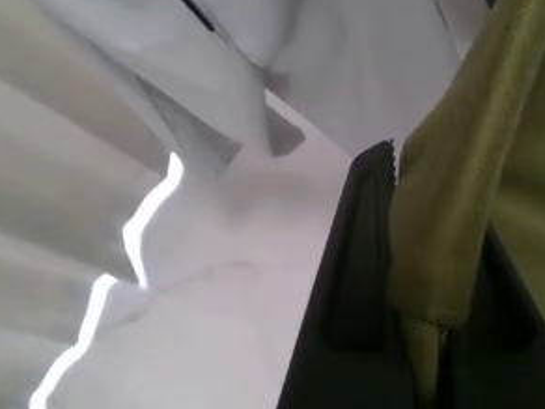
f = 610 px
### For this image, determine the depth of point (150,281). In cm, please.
139 cm.

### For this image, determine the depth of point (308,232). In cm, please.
123 cm.

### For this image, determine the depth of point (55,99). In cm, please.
119 cm.

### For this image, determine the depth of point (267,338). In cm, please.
118 cm.

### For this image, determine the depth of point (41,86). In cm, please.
117 cm.

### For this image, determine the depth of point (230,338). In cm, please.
123 cm.

